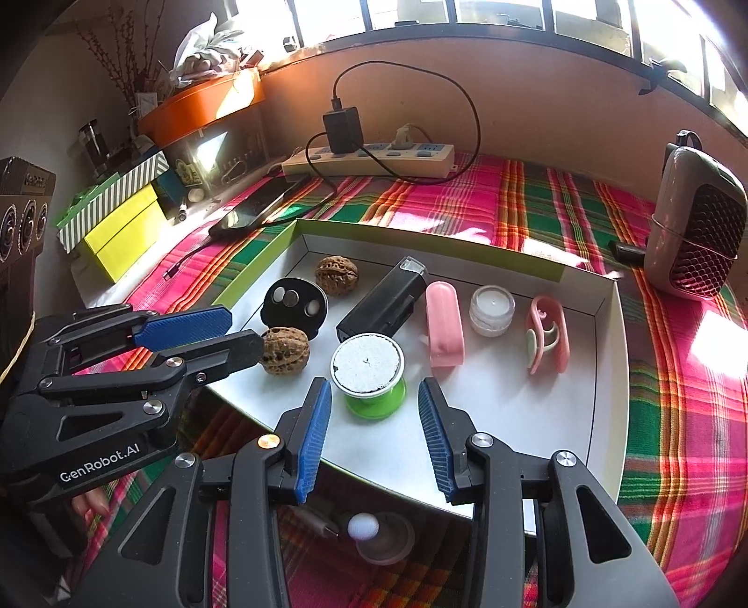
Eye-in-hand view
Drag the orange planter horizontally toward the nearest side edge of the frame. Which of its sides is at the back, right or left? right
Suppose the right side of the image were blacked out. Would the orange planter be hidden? no
